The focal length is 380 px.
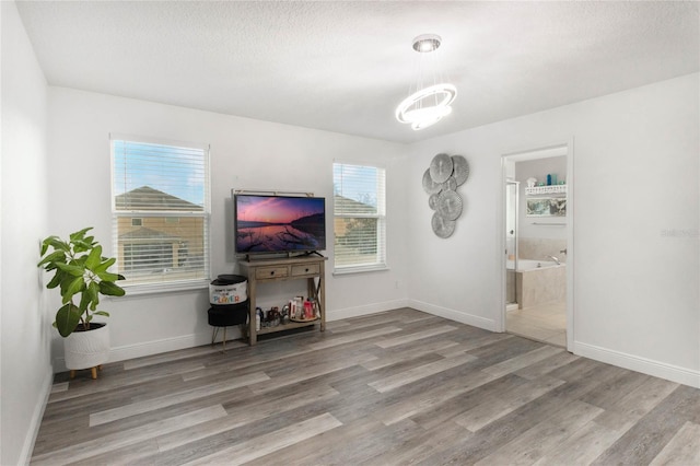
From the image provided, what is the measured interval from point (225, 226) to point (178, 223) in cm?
48

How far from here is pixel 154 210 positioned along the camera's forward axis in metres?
3.80

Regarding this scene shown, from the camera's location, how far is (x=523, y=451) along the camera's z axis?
218cm

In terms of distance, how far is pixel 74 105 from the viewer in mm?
3404

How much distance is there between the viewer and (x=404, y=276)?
18.9 ft

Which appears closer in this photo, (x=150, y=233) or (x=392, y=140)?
(x=150, y=233)

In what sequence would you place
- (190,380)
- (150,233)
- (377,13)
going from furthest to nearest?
(150,233), (190,380), (377,13)

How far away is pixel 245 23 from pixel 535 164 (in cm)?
615

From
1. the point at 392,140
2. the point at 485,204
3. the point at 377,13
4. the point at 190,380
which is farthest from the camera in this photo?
the point at 392,140

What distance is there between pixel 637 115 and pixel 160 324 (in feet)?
16.0

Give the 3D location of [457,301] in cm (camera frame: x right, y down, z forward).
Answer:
(143, 90, 500)

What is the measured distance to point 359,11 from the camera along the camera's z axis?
214 centimetres

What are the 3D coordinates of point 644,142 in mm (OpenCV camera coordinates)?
(2564, -785, 3283)

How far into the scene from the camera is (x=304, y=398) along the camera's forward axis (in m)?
2.84

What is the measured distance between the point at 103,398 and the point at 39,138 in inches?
80.3

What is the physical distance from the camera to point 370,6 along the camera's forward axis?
209 centimetres

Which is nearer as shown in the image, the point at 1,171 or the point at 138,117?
the point at 1,171

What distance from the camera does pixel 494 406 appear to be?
2.71 m

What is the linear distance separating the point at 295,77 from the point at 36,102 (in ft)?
6.25

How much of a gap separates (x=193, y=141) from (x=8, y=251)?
2.34 m

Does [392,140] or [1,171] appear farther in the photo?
[392,140]

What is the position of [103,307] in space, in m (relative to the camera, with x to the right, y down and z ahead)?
(-2.33, 0.71, 3.56)

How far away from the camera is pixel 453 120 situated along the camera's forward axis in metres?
4.45
